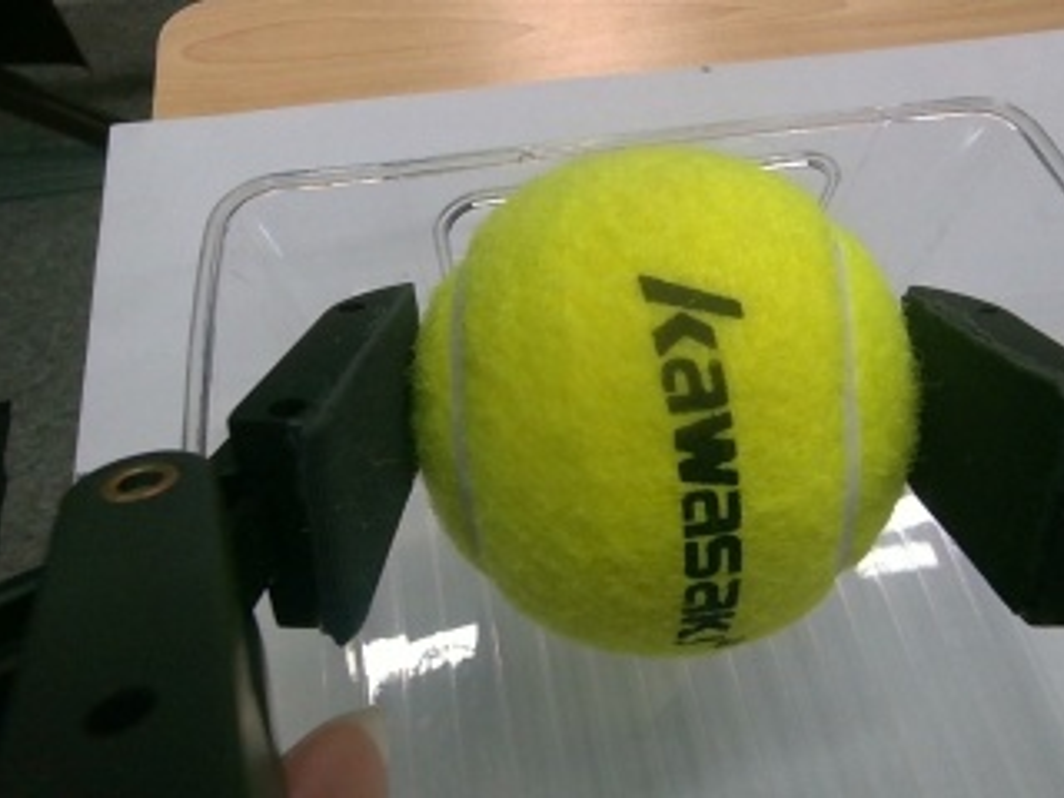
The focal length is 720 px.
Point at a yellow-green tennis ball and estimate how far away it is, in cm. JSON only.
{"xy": [666, 374], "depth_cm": 6.2}
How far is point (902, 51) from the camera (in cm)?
27.5
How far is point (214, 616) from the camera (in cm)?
5.6
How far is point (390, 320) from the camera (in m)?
0.089
